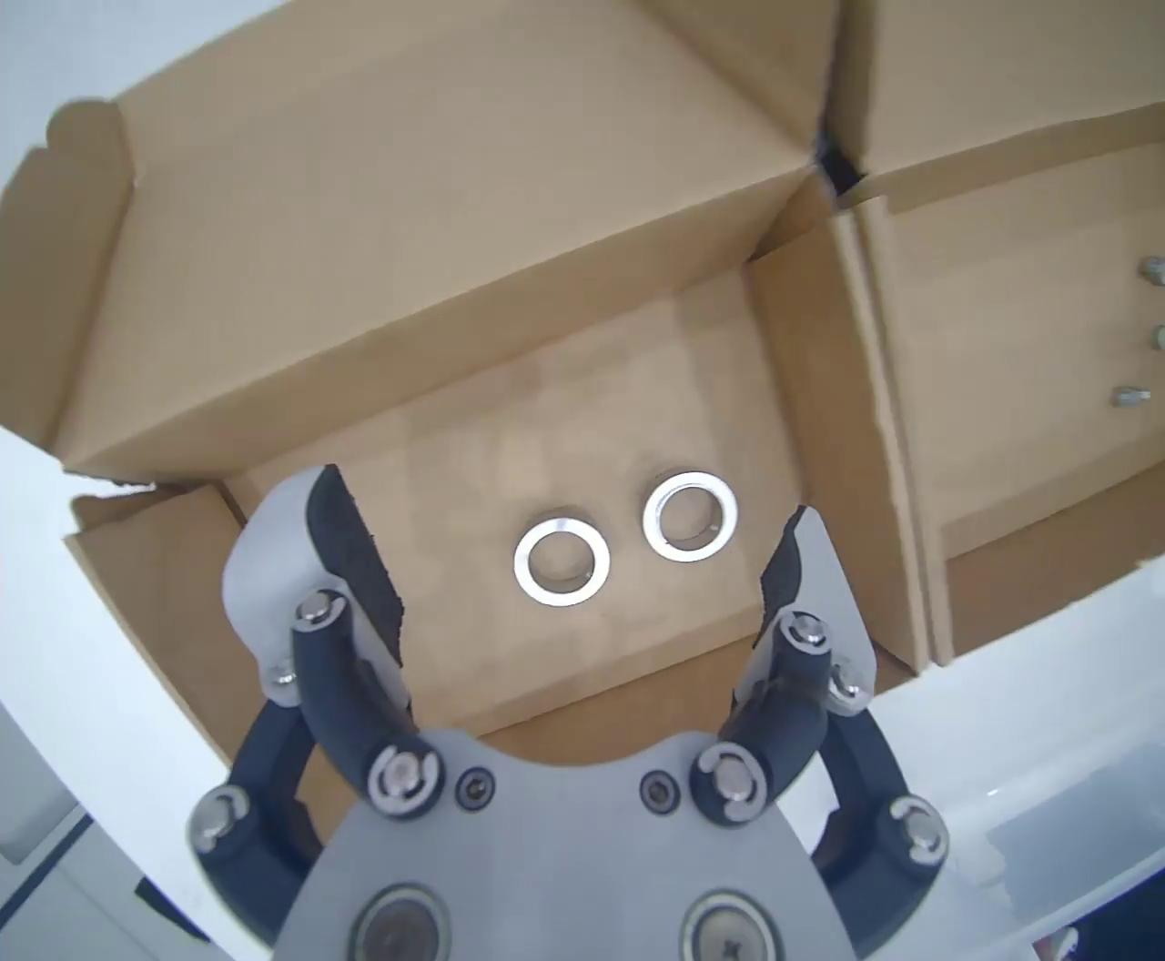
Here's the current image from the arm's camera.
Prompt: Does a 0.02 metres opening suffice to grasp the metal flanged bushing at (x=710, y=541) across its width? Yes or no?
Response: No.

